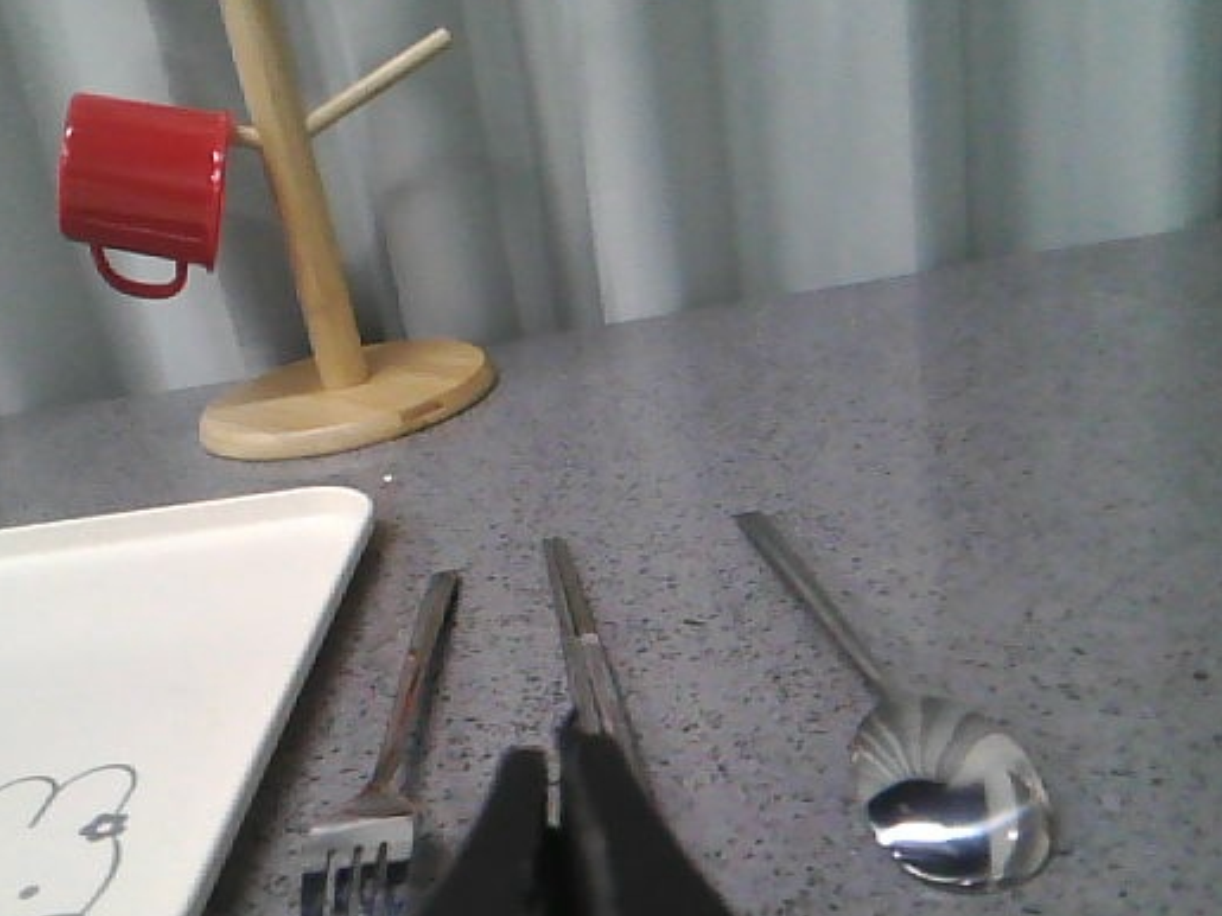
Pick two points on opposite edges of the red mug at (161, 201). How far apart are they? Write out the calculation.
True size ~ 6.7 cm
Edge pixels: (60, 188), (222, 210)
Apparent size = sqrt((222 - 60)**2 + (210 - 188)**2) = 163 px
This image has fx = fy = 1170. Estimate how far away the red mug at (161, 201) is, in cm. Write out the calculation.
Depth = focal length * true size / apparent size = 1170 * 6.7 / 163 = 48.1 cm
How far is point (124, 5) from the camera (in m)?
0.603
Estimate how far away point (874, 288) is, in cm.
63.1
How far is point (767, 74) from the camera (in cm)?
61.5
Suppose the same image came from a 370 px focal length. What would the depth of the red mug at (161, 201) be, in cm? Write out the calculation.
Depth = focal length * true size / apparent size = 370 * 6.7 / 163 = 15.2 cm
